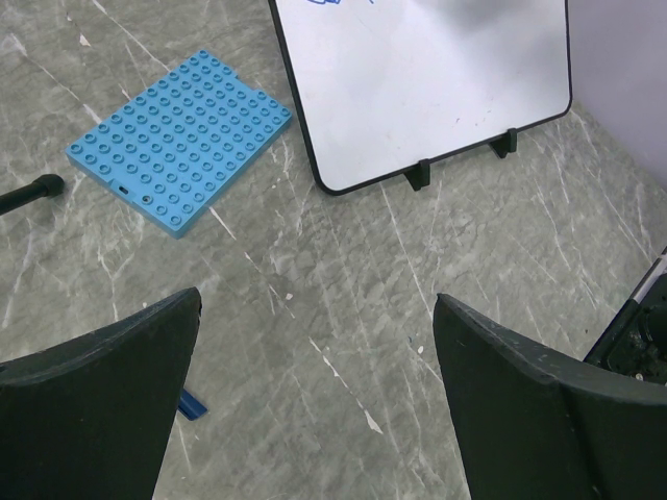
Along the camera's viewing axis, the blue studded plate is 39.1 cm out.
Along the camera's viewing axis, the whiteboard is 42.0 cm out.
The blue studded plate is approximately 13.1 cm in width.
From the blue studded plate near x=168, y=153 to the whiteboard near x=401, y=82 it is 24.5 cm.
